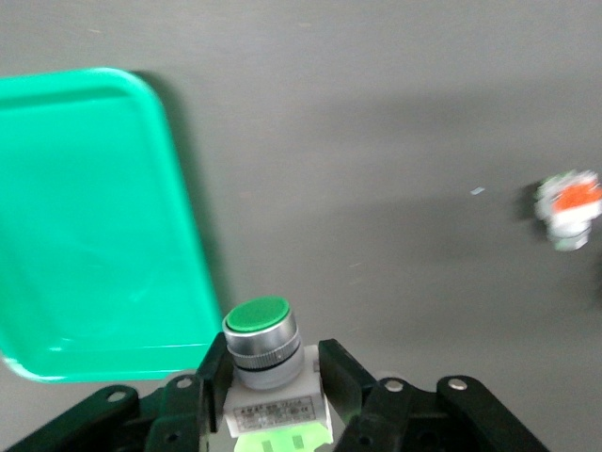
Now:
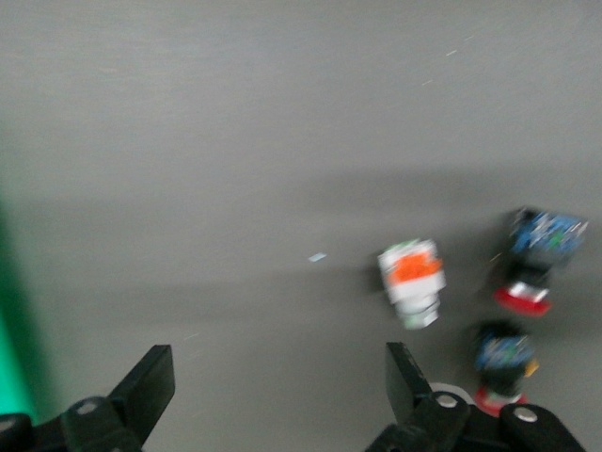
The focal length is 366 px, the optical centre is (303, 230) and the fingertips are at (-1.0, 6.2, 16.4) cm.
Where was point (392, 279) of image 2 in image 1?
[554, 208]
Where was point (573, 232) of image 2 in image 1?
out of view
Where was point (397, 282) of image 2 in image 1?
[558, 209]
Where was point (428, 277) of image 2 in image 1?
[590, 204]
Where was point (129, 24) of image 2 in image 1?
out of view
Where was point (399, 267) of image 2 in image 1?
[563, 197]
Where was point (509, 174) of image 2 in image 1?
out of view
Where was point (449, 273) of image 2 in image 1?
out of view
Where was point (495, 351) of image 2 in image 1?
out of view
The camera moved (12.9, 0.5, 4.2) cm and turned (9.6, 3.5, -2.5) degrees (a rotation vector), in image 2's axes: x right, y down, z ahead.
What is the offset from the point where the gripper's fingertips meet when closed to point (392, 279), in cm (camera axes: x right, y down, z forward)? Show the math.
Match in image 1: (554, 208)
Lens distortion: small
Without the rotation = (554, 208) rotated by (-9.6, -3.5, 2.5) degrees = (523, 279)
Shift in x = 523 - 392 = 131 px
Pixels from centre = 523 - 303 = 220 px
Depth = (focal length × move right - pixels from centre × move ahead) / shift = (366 × 12.9 - 220 × 4.2) / 131 = (4721.4 - 924) / 131 = 3797.4 / 131 = 29.0 cm
Right of the camera = (x - centre x) × depth / focal length = (392 - 303) × 29.0 / 366 = 7.1 cm
Down from the camera = (y - centre y) × depth / focal length = (279 - 230) × 29.0 / 366 = 3.9 cm
From the fingertips = (right, down, depth) - fingertips = (7.1, 3.9, 29.0) - (-1.0, 6.2, 16.4) = (8.1, -2.3, 12.6) cm
Would closing now pinch that exact spot? no
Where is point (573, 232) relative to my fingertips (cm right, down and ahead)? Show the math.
Match in image 1: out of view, so can't triangulate
Depth by eye ≈ 26.1 cm
Right of the camera ≈ 19.5 cm
Down from the camera ≈ 0.2 cm
From the fingertips = (right, down, depth) - fingertips = (19.5, 0.2, 26.1) - (-1.0, 6.2, 16.4) = (20.5, -6.0, 9.7) cm
Would closing now pinch that exact spot? no
